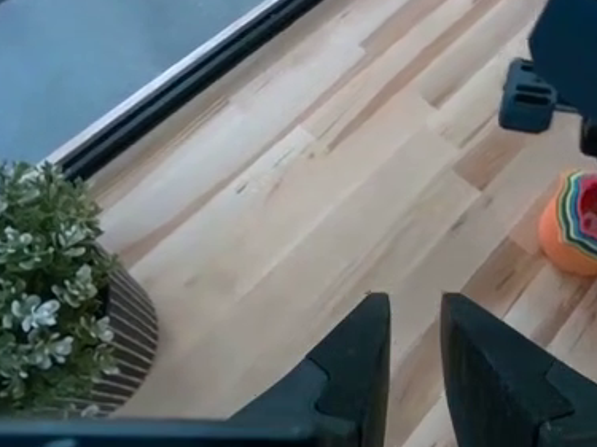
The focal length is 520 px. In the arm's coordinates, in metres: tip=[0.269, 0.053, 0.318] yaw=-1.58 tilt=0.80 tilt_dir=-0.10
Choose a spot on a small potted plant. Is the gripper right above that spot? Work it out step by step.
Small potted plant: pixel (11, 326)
Going straight down, the gripper lands at: (352, 432)
Offset right in the picture ≈ -0.168 m
Offset up in the picture ≈ 0.031 m
Picture right, in the arm's axes = (cos(yaw), sin(yaw)) = (cos(-1.58), sin(-1.58)) = (-0.009, -1.000)
Picture up, in the arm's axes = (-sin(yaw), cos(yaw)) = (1.000, -0.009)
Move = offset right × picture right + offset up × picture up = -0.168 × (-0.009, -1.000) + 0.031 × (1.000, -0.009) = (0.033, 0.168) m
Goal = tip + move = (0.269, 0.053) + (0.033, 0.168) = (0.302, 0.221) m
Length of the move = √(0.033² + 0.168²) = 0.171 m
Lined up (within 0.02 m)? 0.171 ≥ 0.02, so no
